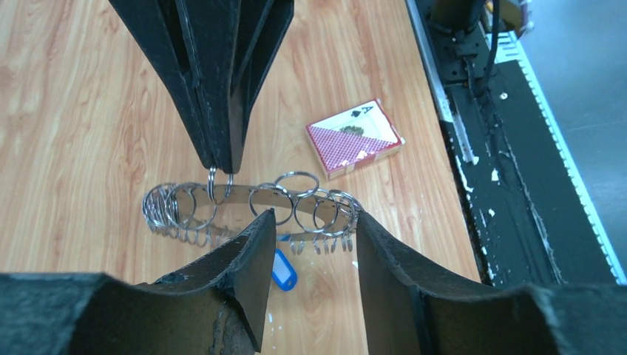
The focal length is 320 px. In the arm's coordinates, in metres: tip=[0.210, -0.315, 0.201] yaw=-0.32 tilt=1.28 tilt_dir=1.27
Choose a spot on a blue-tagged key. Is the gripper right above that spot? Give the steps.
Blue-tagged key: at (284, 273)
Spot straight below the gripper: (332, 269)
Error right in the image ≈ -0.046 m
Error up in the image ≈ -0.006 m
Image right, in the arm's axes = (cos(yaw), sin(yaw)) = (cos(-0.32), sin(-0.32)) = (0.949, -0.315)
Image up, in the arm's axes = (-sin(yaw), cos(yaw)) = (0.315, 0.949)
Move = error right × image right + error up × image up = -0.046 × (0.949, -0.315) + (-0.006) × (0.315, 0.949) = (-0.046, 0.009) m
Target = tip + move = (0.210, -0.315) + (-0.046, 0.009) = (0.164, -0.306) m
Length of the move = √((-0.046)² + 0.009²) = 0.047 m
Lined up (within 0.02 m)? 0.047 ≥ 0.02, so no
